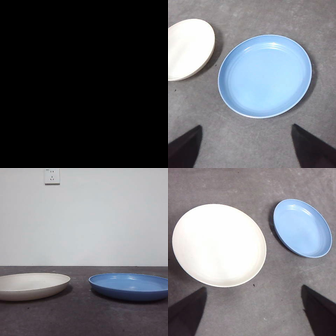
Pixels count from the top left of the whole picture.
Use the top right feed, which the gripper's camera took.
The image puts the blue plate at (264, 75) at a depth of 377 mm.
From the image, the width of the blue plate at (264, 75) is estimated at 199 mm.
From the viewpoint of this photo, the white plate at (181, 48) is 482 mm away.
